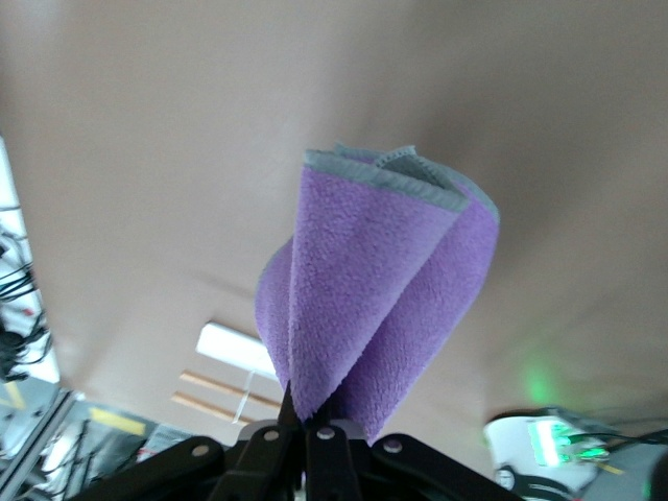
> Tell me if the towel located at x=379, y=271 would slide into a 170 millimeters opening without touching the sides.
yes
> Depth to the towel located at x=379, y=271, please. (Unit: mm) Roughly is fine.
approximately 126 millimeters
